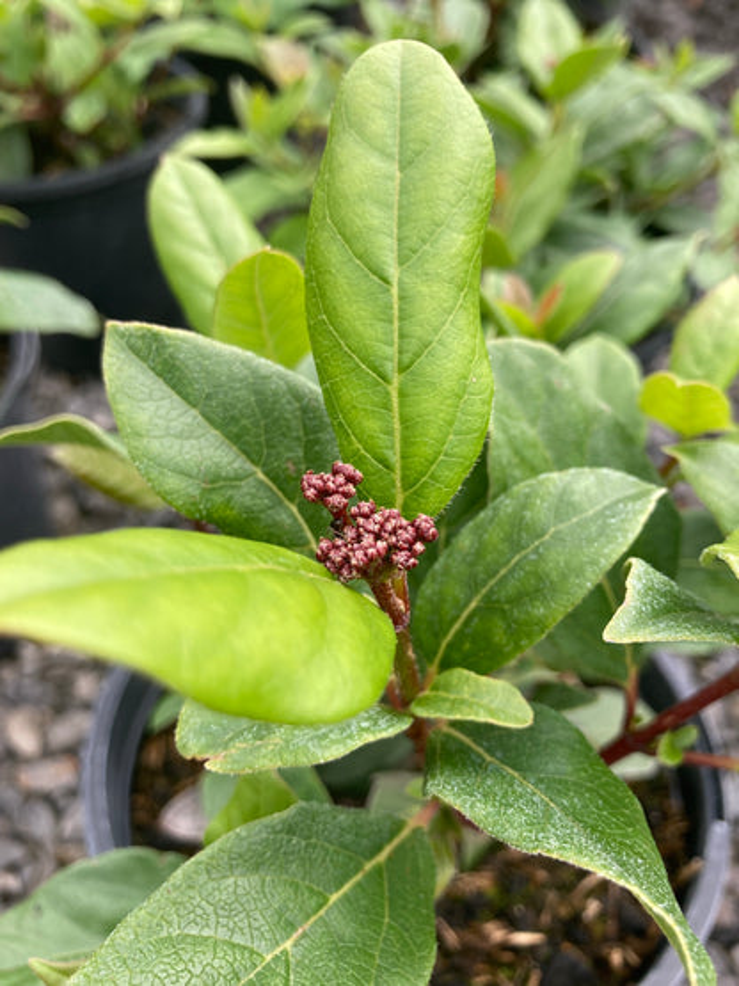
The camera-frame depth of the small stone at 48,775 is 49.6 cm.
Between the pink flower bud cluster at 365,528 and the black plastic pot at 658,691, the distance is 16.4 cm.
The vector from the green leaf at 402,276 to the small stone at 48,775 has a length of 30.6 cm.
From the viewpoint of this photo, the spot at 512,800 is 24.6 cm away.
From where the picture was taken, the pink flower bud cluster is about 23.1 cm away.
